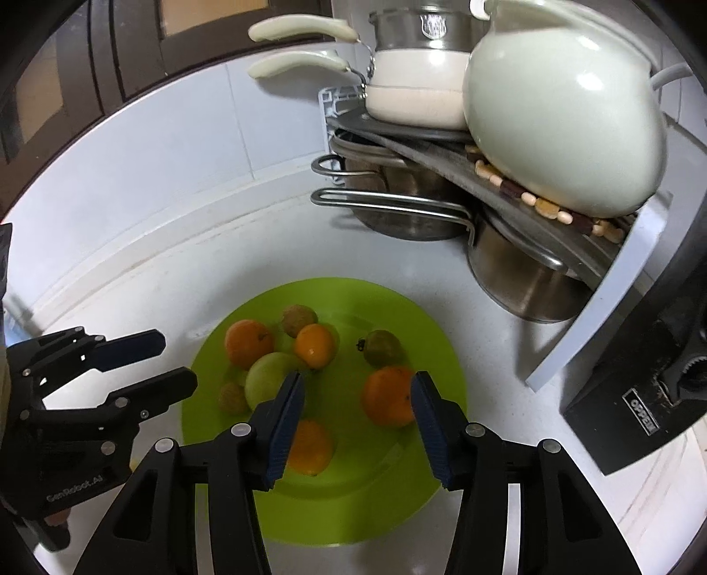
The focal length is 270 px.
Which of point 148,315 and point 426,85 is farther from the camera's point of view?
point 148,315

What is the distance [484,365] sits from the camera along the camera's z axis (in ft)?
0.678

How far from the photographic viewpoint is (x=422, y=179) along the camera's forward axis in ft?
0.809

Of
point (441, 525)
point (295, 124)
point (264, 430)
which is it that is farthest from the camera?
point (295, 124)

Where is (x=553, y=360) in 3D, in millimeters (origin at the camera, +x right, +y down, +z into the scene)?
(126, 36, 140)

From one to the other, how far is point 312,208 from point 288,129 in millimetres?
132

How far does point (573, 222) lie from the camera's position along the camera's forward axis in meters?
0.118

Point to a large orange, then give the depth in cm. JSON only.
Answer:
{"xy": [389, 396], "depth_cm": 16.1}

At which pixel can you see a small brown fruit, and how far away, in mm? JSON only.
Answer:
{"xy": [232, 397], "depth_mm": 181}

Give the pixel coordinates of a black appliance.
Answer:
[640, 389]

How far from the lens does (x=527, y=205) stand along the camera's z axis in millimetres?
132

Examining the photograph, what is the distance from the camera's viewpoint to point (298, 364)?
0.583ft

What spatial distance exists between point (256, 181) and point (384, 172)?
226 mm

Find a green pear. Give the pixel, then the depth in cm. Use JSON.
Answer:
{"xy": [270, 379], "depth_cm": 15.9}

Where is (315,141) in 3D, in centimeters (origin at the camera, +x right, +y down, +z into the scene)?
(-6.6, -25.4, 37.0)

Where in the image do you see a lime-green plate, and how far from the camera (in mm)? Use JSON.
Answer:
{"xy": [397, 500], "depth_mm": 134}

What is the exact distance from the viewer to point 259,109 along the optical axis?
29.7 centimetres

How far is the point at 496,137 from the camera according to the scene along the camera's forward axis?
12.4 cm

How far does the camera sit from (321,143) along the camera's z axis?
0.377 metres

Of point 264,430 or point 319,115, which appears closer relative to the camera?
point 264,430

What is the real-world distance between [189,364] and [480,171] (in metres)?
0.297

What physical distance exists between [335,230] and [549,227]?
26.4 centimetres
